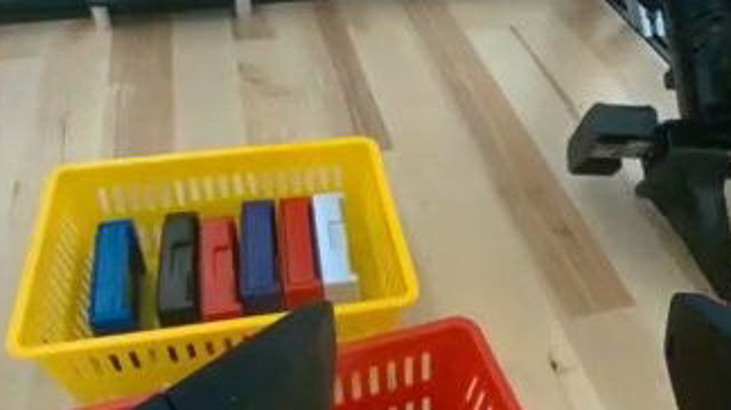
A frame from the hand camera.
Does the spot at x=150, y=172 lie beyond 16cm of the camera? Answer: yes
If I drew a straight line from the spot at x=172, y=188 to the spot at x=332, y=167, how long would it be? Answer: 7.8cm
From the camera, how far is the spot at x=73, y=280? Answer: 33.5cm
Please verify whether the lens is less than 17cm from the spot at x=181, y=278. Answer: no
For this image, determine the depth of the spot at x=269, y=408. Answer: 7.7cm
